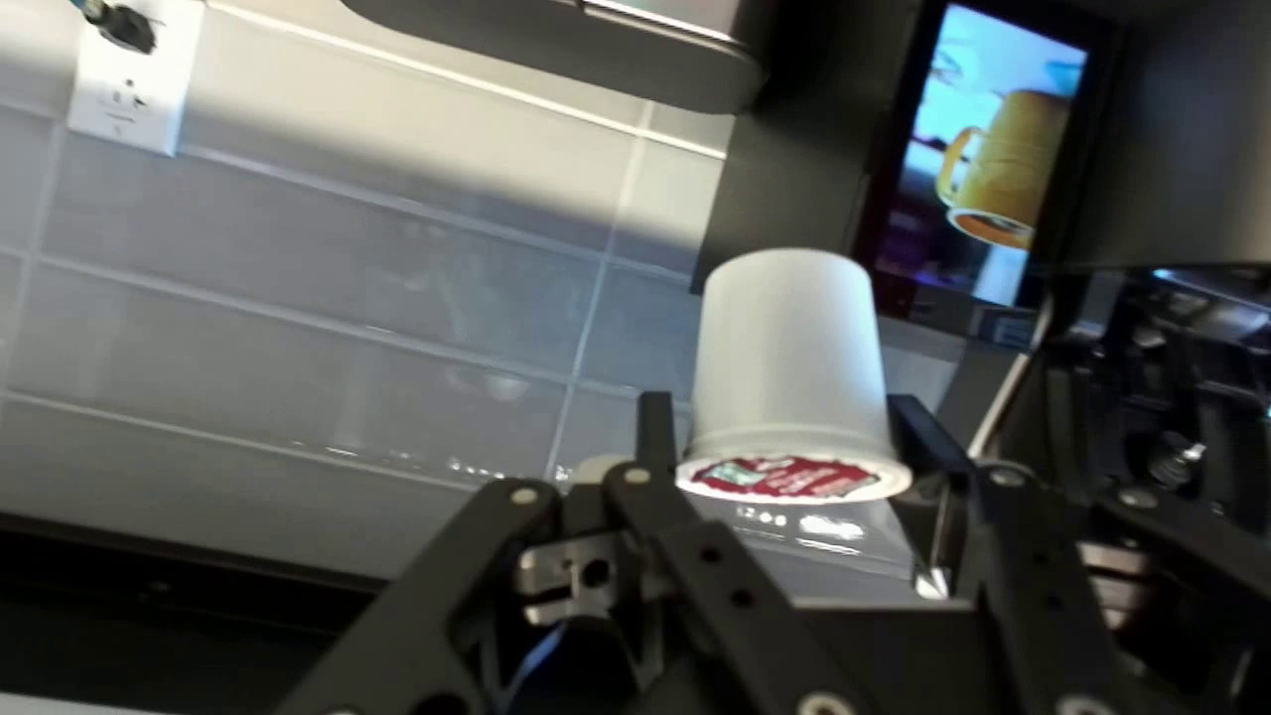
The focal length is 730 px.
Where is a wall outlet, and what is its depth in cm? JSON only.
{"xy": [130, 82], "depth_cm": 52.1}
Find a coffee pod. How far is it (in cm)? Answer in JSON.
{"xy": [791, 428], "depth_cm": 14.6}
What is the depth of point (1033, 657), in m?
0.075
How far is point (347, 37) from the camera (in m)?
0.545
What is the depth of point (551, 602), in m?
0.117
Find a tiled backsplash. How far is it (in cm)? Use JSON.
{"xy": [351, 311], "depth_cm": 56.7}
